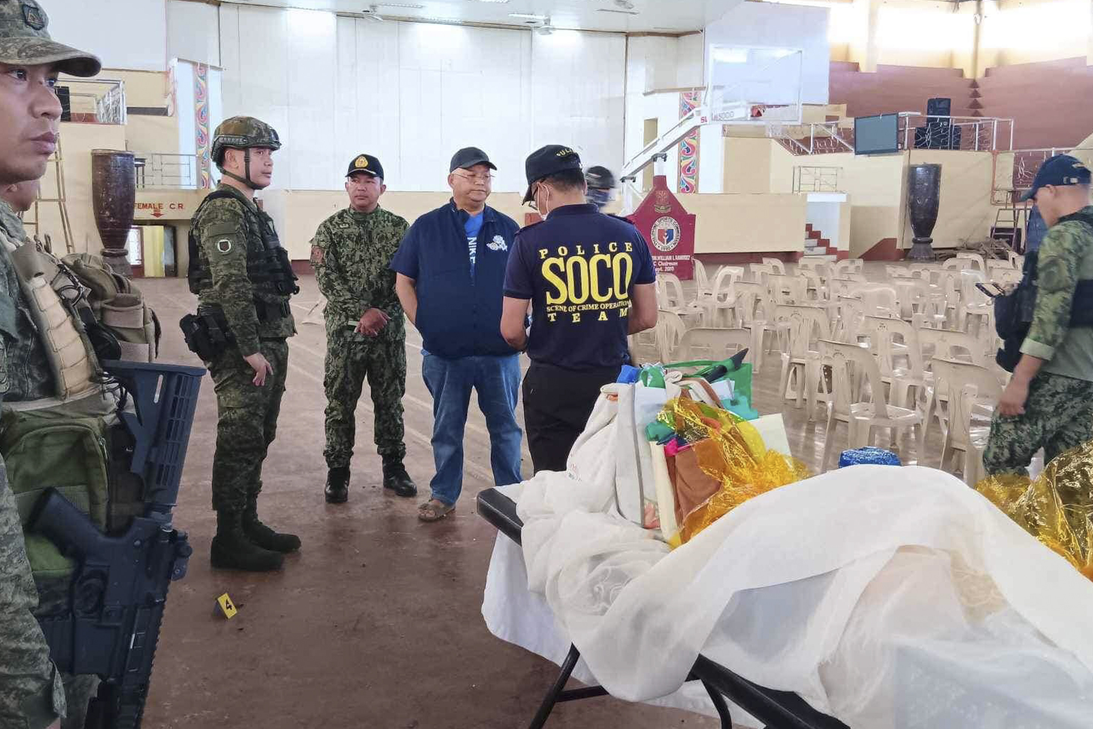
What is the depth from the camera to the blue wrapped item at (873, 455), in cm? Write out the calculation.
Edges: (838, 460), (900, 458)
Real size parallel to the image plane ≈ 11.7 cm
Size in pixels = sqrt((900 - 838)^2 + (460 - 458)^2) = 62 px
Focal length ≈ 990 px
Distance = focal length * real size / size in pixels = 990 * 11.7 / 62 = 186.8 cm
